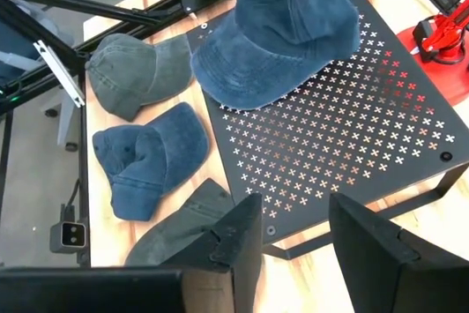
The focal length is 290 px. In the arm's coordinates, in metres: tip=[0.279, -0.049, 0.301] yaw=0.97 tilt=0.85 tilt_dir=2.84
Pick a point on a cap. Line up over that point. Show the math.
Cap: at (276, 44)
Where the gripper would land: (354, 263)
Offset right in the image ≈ -0.043 m
Offset up in the image ≈ 0.200 m
Image right, in the arm's axes = (cos(yaw), sin(yaw)) = (cos(0.97), sin(0.97)) = (0.565, 0.825)
Image up, in the arm's axes = (-sin(yaw), cos(yaw)) = (-0.825, 0.565)
Move = offset right · image right + offset up · image up = -0.043 · (0.565, 0.825) + 0.200 · (-0.825, 0.565) = (-0.189, 0.078) m
New position = tip + move = (0.279, -0.049) + (-0.189, 0.078) = (0.090, 0.029) m
Length of the move = √((-0.189)² + 0.078²) = 0.204 m
Lined up already (within 0.02 m)? 0.204 ≥ 0.02, so no
